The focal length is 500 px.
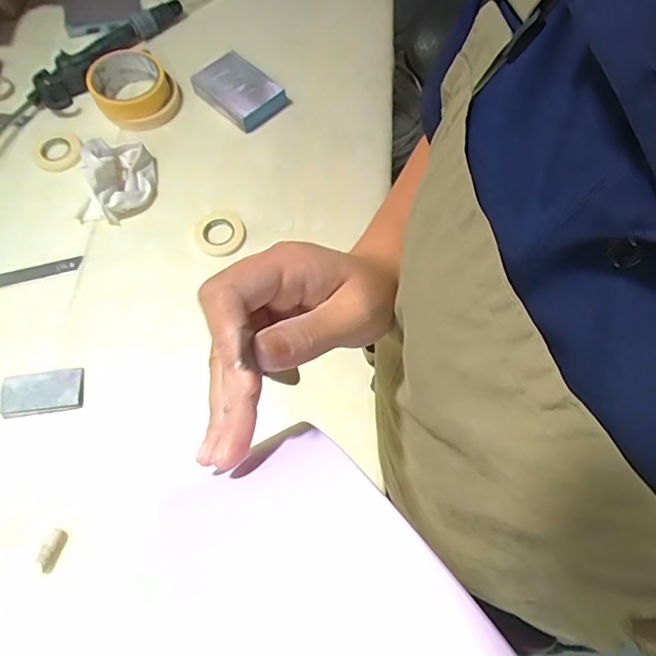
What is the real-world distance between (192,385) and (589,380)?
417 millimetres

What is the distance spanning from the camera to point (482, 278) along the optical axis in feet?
0.620

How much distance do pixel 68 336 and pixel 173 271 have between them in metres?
0.122

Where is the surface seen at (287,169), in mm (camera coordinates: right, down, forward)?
(-49, -192, 606)

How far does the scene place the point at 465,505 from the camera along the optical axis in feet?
0.752

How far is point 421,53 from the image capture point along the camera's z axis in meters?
1.456

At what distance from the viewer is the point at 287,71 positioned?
2.243 ft

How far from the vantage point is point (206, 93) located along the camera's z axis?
0.602 m

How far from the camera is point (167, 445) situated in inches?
19.43

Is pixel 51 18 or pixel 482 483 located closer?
pixel 482 483

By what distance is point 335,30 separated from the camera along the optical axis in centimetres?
67.7

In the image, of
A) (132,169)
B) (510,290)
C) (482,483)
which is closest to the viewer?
(510,290)

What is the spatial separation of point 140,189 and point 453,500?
485mm

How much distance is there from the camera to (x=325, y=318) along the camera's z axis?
214mm

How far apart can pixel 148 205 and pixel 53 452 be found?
279 millimetres

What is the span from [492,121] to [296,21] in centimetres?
61.6

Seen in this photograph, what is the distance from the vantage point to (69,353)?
498 millimetres

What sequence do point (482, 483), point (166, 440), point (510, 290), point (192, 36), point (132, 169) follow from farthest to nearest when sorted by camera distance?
point (192, 36)
point (132, 169)
point (166, 440)
point (482, 483)
point (510, 290)

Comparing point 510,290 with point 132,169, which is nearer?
point 510,290

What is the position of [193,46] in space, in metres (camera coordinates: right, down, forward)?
(-0.182, -0.382, 0.681)

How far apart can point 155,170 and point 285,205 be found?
0.513ft

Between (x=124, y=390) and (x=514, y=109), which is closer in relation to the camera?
(x=514, y=109)

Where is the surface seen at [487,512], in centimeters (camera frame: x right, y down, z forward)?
(6.8, 7.8, 21.2)
